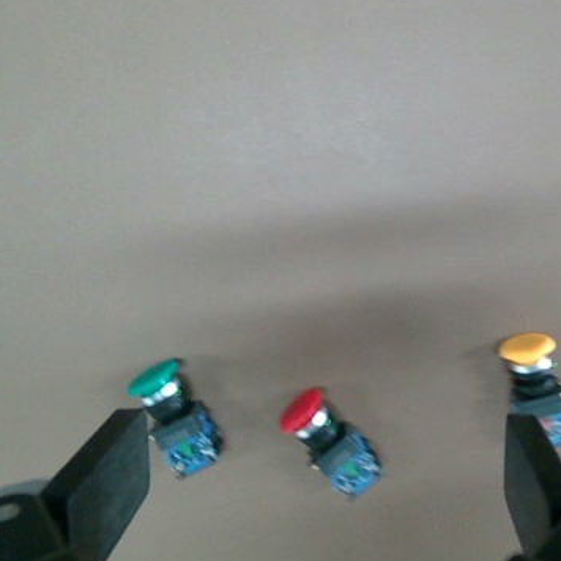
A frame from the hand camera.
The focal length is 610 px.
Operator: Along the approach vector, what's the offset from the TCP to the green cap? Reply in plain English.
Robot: The green cap is 263 millimetres ahead.
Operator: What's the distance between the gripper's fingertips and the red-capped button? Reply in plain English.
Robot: I estimate 292 millimetres.
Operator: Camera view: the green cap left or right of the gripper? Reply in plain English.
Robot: Left, that's it.
